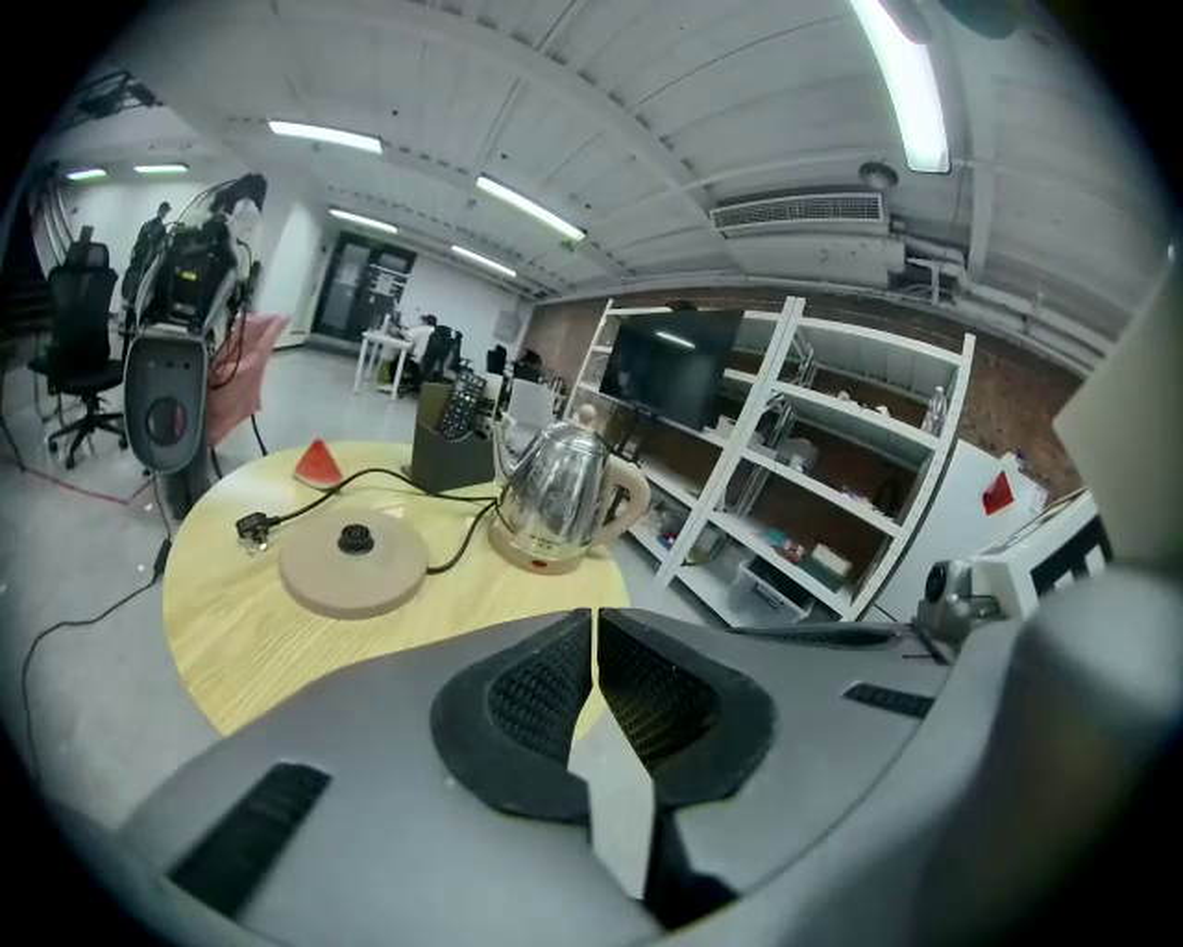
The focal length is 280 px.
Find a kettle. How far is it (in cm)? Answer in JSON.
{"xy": [557, 494], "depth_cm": 35.2}
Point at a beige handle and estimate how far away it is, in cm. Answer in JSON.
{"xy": [621, 474], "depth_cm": 39.4}
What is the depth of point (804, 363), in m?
1.70
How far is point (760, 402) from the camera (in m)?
1.43
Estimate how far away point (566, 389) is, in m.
4.37
